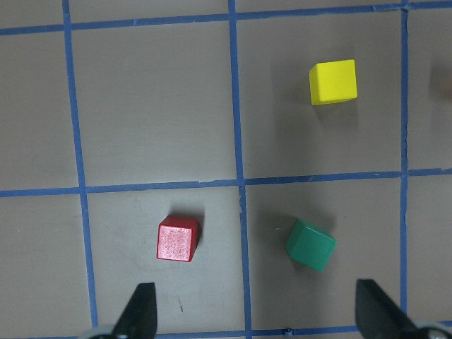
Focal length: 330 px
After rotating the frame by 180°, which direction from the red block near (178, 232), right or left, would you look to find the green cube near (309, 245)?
left

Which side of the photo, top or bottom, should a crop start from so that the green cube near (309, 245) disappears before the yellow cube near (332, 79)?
bottom

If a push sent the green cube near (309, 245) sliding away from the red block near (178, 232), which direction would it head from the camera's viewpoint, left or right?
right

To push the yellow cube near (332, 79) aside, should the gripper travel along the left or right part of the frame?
right

